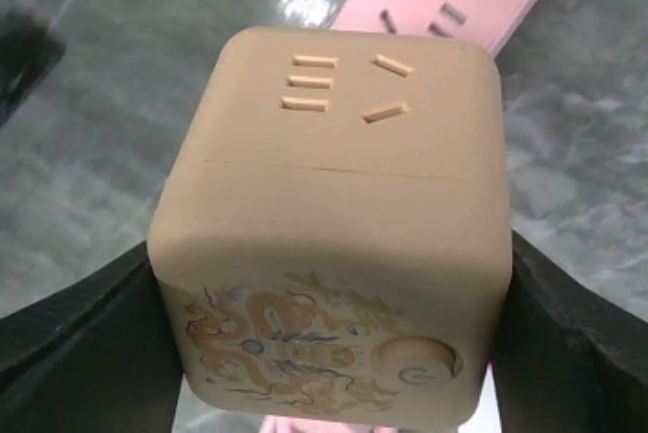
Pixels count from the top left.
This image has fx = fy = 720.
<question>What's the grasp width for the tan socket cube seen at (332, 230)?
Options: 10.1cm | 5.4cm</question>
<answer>5.4cm</answer>
